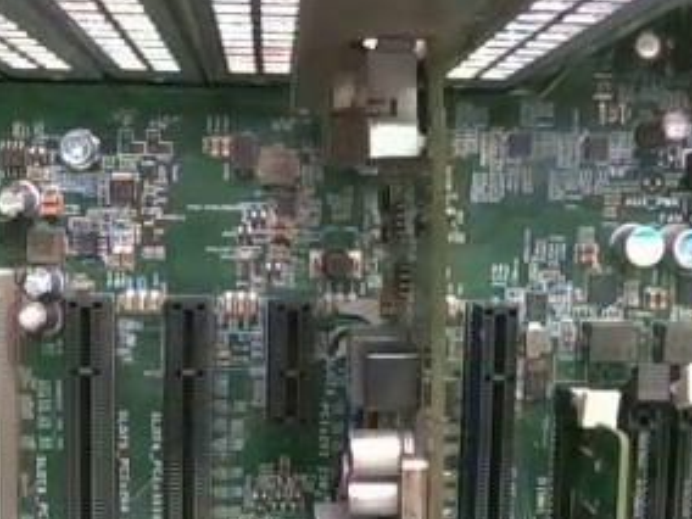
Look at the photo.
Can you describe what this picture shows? It shows a close view of a green computer circuit board with dark expansion slots, small electronic components, a card standing upright in the middle and bright vented metal along the top.
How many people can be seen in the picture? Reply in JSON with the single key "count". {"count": 0}
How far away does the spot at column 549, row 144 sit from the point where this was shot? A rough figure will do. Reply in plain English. Along the camera's viewing axis, the spot at column 549, row 144 is 200 mm out.
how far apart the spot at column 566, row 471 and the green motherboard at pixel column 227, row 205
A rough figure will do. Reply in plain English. The distance of the spot at column 566, row 471 from the green motherboard at pixel column 227, row 205 is about 87 mm.
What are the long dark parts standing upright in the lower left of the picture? They are black expansion card slots.
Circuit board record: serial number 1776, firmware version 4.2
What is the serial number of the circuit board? The circuit board's serial number is 1776.
